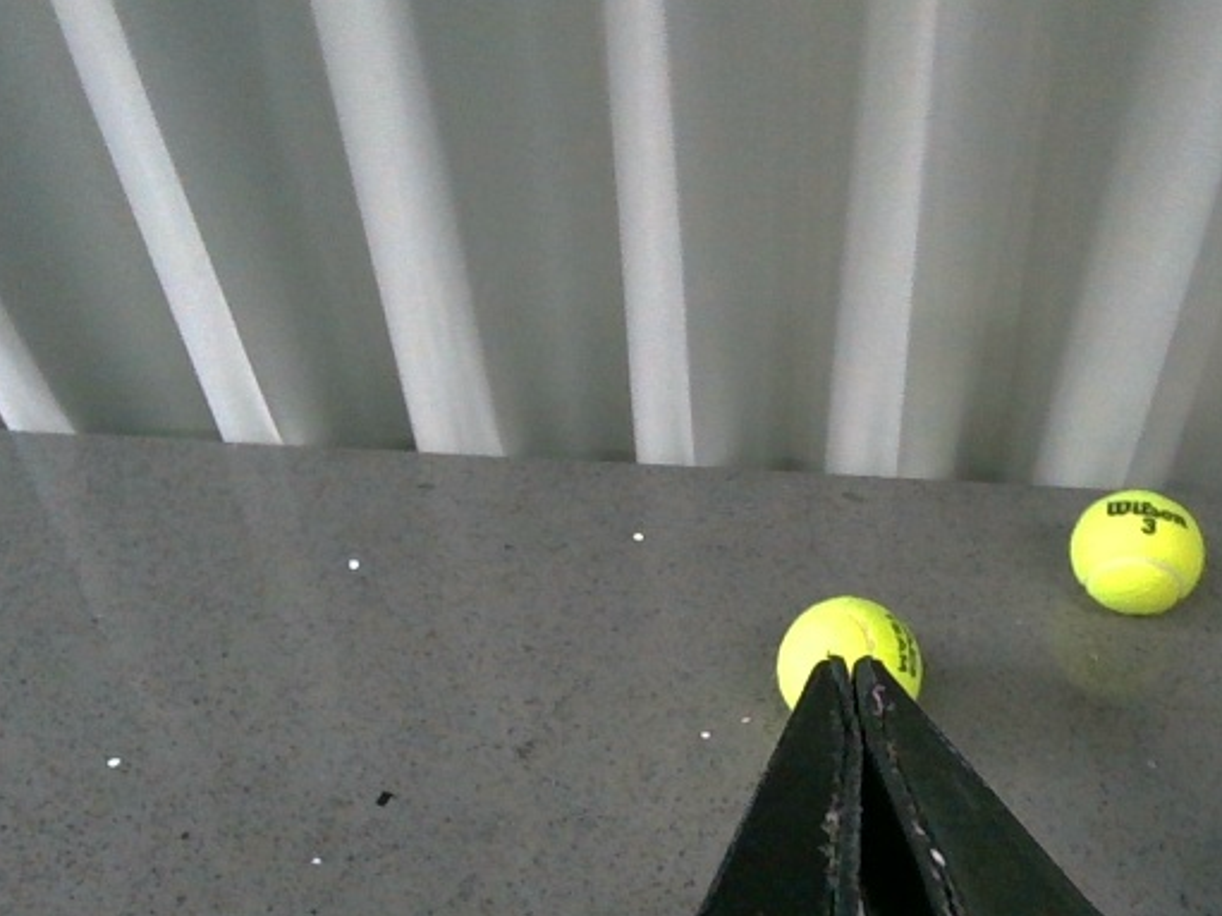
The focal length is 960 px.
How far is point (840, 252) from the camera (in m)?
0.564
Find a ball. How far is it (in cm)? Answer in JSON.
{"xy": [1139, 551], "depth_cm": 50.6}
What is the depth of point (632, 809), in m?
0.421
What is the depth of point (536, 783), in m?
0.432
